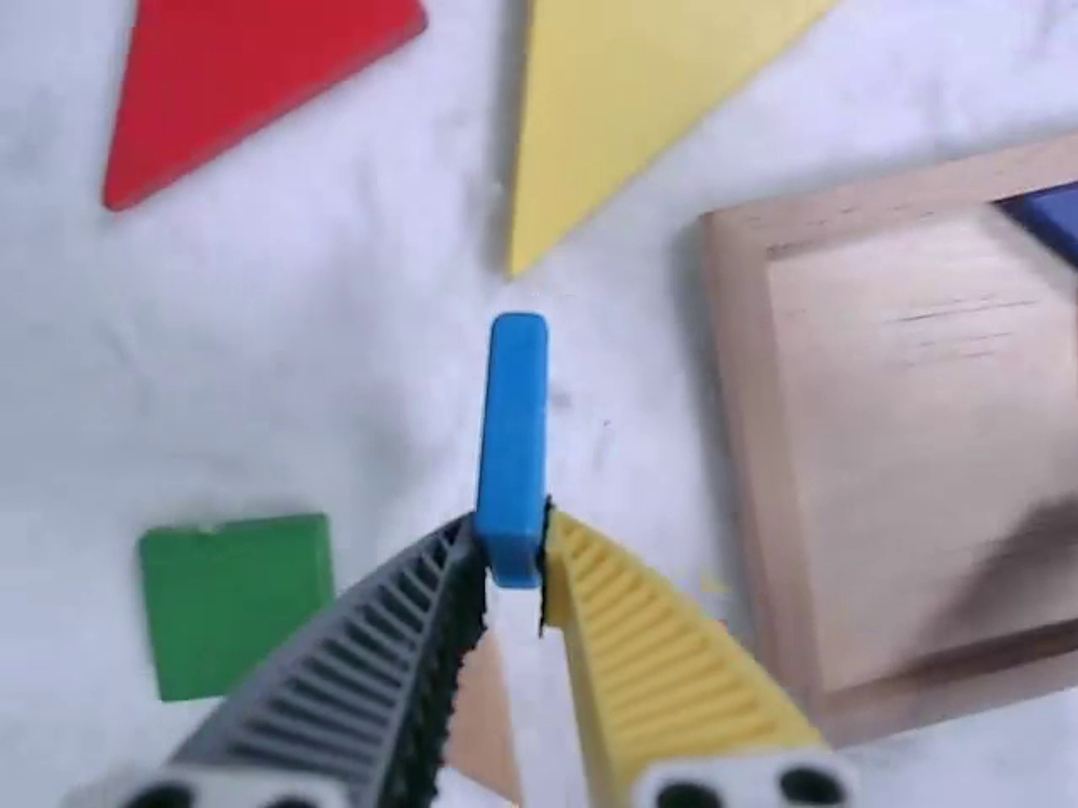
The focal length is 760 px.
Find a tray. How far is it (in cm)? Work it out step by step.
Position in the image: (738, 421)
Opposite edges: (886, 178), (965, 712)
Span in pixels = √((965 - 886)² + (712 - 178)²) = 540 px
Actual span ≈ 11.8 cm
Distance = focal length × actual span / span in pixels = 760 × 11.8 / 540 = 16.6 cm
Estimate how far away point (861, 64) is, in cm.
15.0
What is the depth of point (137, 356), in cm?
14.8
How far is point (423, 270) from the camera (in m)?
0.150
